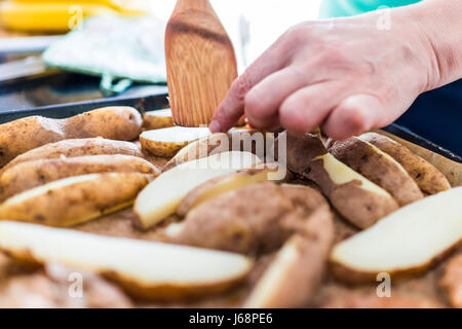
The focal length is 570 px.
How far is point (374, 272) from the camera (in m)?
0.25
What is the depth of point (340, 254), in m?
0.25
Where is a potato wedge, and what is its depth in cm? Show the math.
Location: (251, 217)
Edge pixels: (170, 235), (326, 203)
Span in the image = sqrt((326 - 170)^2 + (235 - 203)^2) = 159 px
True span: about 7.1 cm
Distance from the camera = focal length * true span / span in the image = 570 * 7.1 / 159 = 25.5 cm
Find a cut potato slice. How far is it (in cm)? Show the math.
Location: (185, 183)
Edge pixels: (135, 211), (248, 152)
Span in the image = sqrt((248 - 135)^2 + (211 - 152)^2) = 127 px
True span: about 6.6 cm
Distance from the camera = focal length * true span / span in the image = 570 * 6.6 / 127 = 29.6 cm
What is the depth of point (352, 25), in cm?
31.9
